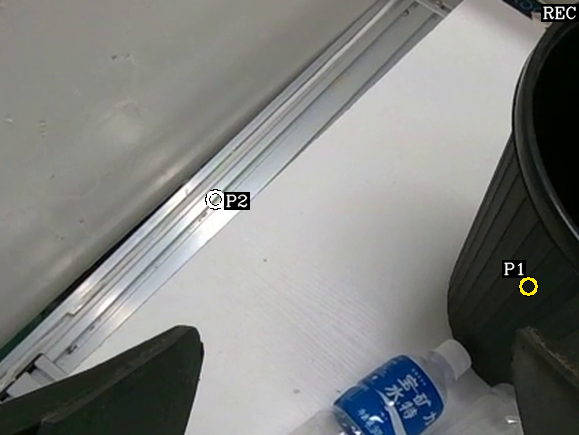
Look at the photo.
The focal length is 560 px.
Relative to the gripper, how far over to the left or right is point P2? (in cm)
Left: 15.4 cm.
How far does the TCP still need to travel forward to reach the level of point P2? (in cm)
32.9 cm.
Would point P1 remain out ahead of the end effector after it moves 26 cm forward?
Nope.
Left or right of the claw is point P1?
Right.
